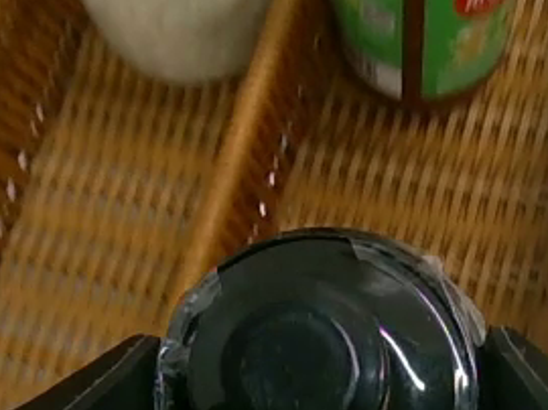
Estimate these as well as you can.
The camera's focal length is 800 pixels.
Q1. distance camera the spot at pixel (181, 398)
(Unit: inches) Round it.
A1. 5 inches

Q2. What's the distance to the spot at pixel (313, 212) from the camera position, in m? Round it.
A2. 0.25 metres

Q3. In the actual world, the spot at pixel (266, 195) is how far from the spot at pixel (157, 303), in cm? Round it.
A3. 5 centimetres

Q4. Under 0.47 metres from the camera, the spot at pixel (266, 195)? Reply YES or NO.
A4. YES

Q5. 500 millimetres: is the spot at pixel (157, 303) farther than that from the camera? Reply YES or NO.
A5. NO

